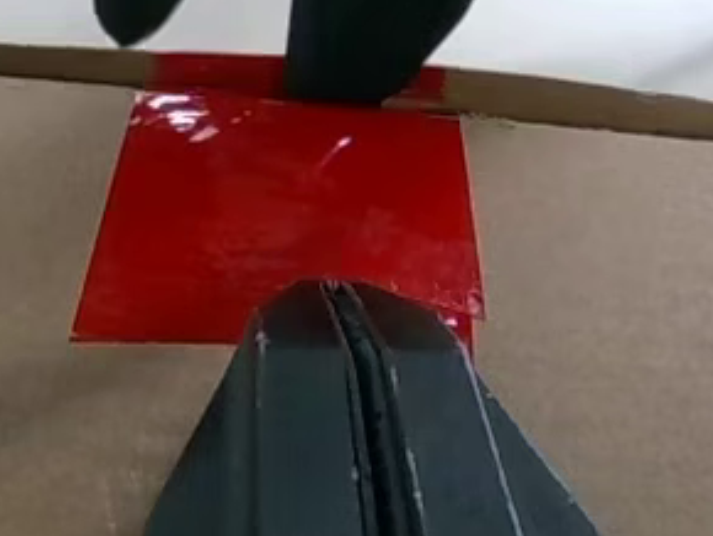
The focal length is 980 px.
Tell me how far into the scene pixel (374, 370) sits, measured from the camera. Report lengths in centimetres. A rough figure will do. roughly 7 cm
Which of these is closer to the viewer: pixel (620, 153) or pixel (475, 350)? pixel (475, 350)
How far back from the lens is pixel (94, 524)? Report lengths in centimetres. A rough figure will do. roughly 9 cm
What is the depth value of pixel (274, 183)? Report lengths in centimetres. A rough figure will do. roughly 12 cm
What is the direct line distance between pixel (620, 153) and pixel (374, 370)? Report lengths in centimetres. A rough figure will do. roughly 7 cm
